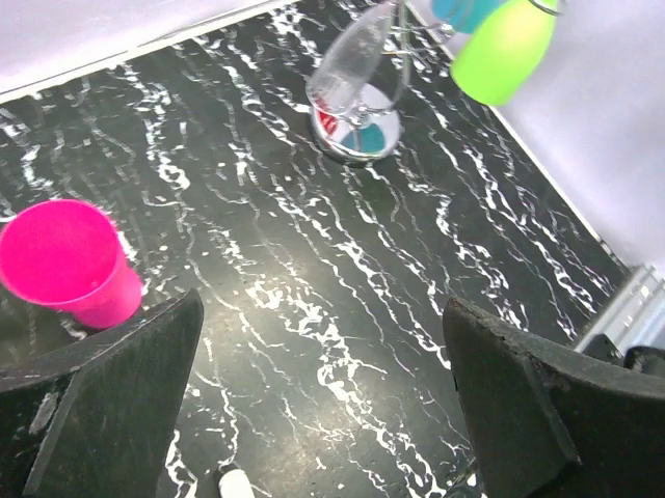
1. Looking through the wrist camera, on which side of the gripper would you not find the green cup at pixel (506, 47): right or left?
Left
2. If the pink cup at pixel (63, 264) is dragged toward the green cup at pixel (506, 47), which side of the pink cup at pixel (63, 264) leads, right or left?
Right
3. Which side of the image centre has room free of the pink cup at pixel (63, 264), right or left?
Right
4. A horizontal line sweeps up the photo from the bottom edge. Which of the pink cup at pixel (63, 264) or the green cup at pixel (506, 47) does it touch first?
The pink cup
